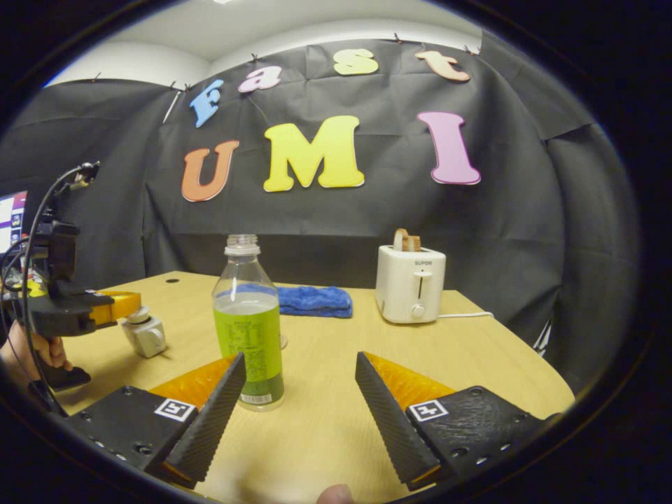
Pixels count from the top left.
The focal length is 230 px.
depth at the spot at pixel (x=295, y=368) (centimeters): 27.9
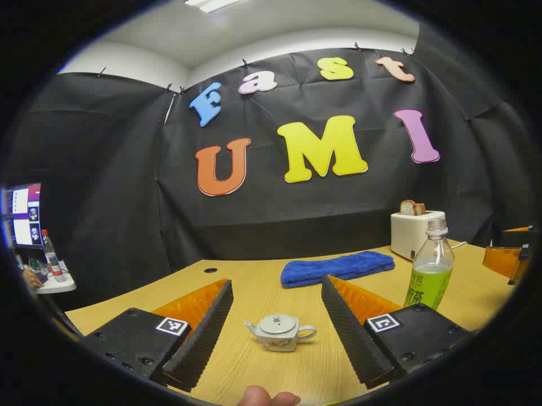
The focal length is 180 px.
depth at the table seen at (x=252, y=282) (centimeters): 46.4
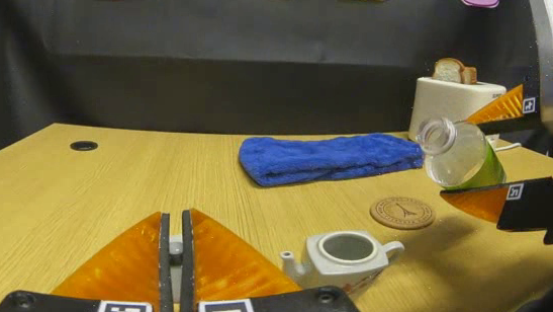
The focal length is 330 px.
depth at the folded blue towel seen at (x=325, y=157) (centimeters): 48.6
